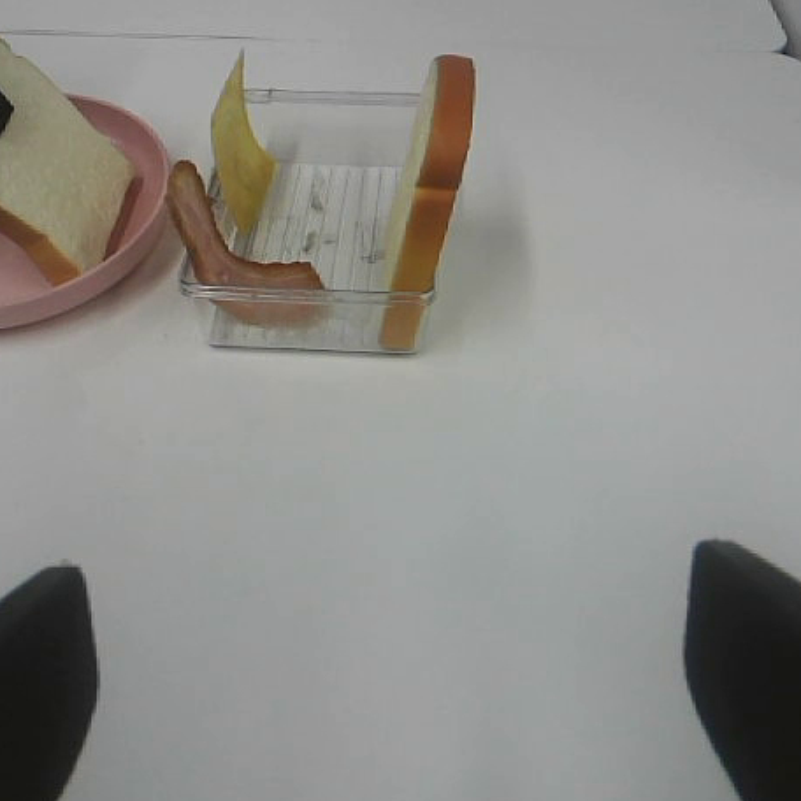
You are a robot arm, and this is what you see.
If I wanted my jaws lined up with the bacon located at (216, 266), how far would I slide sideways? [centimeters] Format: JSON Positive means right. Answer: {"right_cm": -7.6}
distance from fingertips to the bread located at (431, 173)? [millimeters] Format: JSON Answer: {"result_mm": 297}
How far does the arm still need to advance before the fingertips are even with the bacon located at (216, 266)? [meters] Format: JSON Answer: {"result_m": 0.345}
